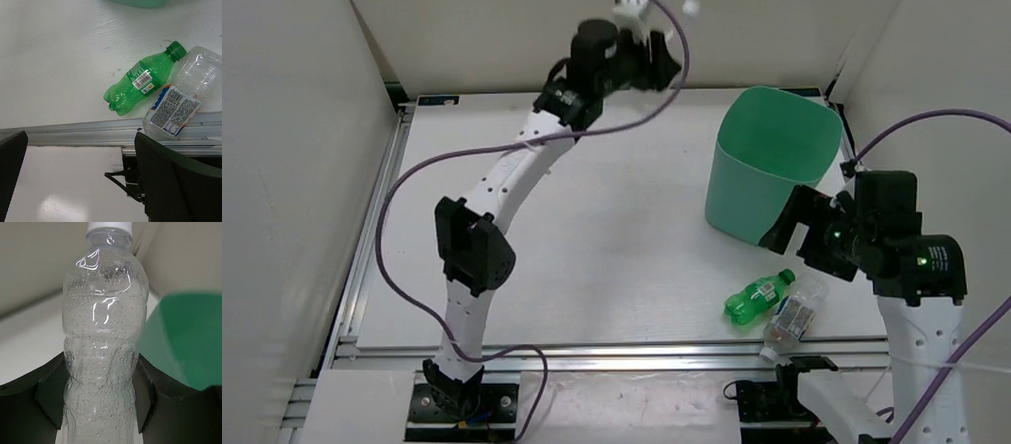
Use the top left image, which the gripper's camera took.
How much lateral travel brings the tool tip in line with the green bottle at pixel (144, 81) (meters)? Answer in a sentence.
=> The sideways correction needed to align the end effector with the green bottle at pixel (144, 81) is 0.099 m to the right.
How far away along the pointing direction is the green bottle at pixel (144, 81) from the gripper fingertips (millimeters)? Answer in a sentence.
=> Ignoring sideways offset, the green bottle at pixel (144, 81) is ahead of the fingertips along the tool axis by 154 mm.
